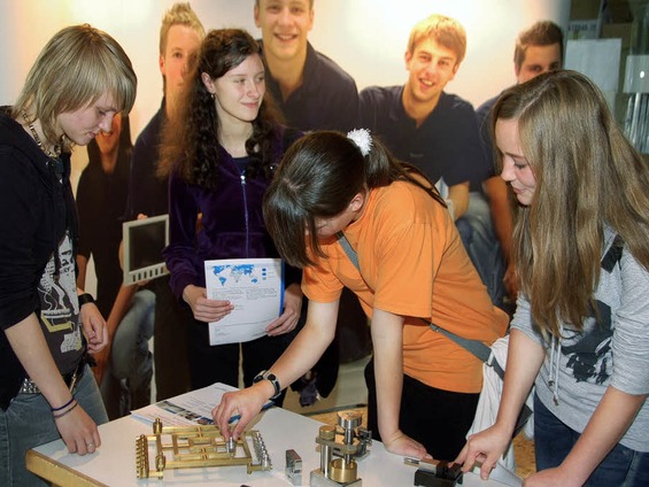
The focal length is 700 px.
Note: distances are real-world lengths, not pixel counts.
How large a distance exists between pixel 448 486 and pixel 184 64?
2.25 m

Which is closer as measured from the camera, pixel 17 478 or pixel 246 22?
pixel 17 478

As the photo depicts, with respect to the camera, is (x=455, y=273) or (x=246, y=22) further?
(x=246, y=22)

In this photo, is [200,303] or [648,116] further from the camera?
[648,116]

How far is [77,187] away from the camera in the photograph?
294 centimetres

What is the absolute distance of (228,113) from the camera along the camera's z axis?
2.56 metres

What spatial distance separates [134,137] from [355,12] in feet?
4.45

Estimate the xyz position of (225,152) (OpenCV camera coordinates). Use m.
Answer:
(-0.36, -0.33, 2.55)

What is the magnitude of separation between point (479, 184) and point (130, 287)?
200cm

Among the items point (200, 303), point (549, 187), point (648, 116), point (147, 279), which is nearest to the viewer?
point (549, 187)

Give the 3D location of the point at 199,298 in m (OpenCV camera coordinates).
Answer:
(-0.45, 0.20, 2.53)

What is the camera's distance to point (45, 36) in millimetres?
2708

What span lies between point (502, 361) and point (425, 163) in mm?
2160

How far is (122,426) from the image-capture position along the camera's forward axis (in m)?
1.82

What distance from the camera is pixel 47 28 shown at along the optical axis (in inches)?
107

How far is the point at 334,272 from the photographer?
193 centimetres

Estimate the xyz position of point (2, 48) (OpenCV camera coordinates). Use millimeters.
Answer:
(-1185, -717, 2581)

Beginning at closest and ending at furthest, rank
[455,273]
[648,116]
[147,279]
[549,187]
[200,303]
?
[549,187]
[455,273]
[200,303]
[147,279]
[648,116]

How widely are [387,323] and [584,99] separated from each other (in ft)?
2.24

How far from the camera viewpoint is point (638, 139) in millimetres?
3868

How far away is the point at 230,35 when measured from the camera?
250cm

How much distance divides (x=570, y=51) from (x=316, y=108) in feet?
5.03

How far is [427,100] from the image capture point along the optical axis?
3842mm
